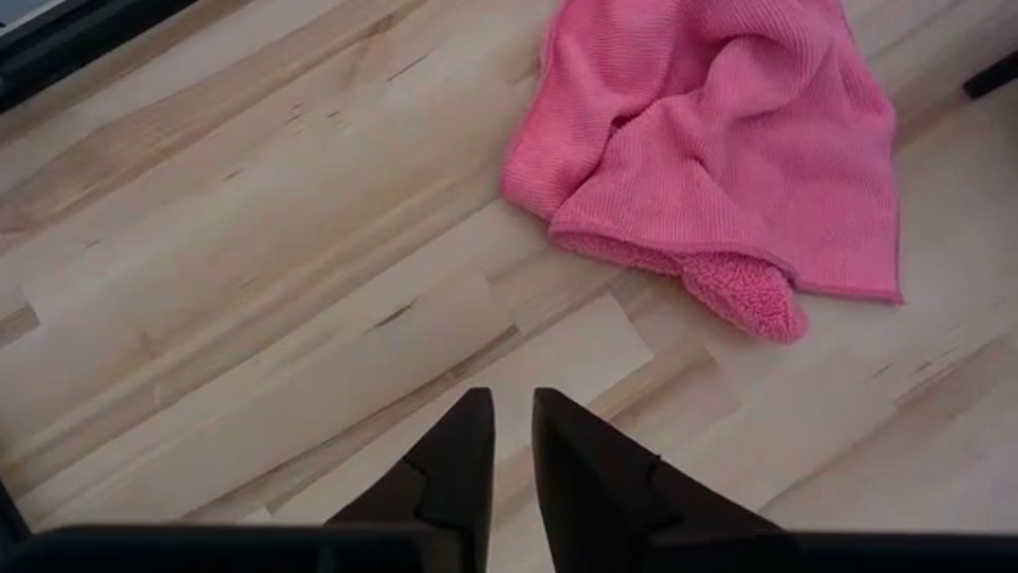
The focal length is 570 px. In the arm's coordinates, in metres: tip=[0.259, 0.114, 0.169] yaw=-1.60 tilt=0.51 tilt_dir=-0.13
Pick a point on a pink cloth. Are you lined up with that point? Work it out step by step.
Pink cloth: at (699, 163)
Spot straight below the gripper: (463, 416)
Error right in the image ≈ 0.113 m
Error up in the image ≈ 0.120 m
Image right, in the arm's axes = (cos(yaw), sin(yaw)) = (cos(-1.60), sin(-1.60)) = (-0.029, -1.000)
Image up, in the arm's axes = (-sin(yaw), cos(yaw)) = (1.000, -0.029)
Move = error right × image right + error up × image up = 0.113 × (-0.029, -1.000) + 0.120 × (1.000, -0.029) = (0.117, -0.116) m
Target = tip + move = (0.259, 0.114) + (0.117, -0.116) = (0.376, -0.002) m
Distance to move = √(0.117² + (-0.116)²) = 0.165 m
Lined up (within 0.02 m)? 0.165 ≥ 0.02, so no
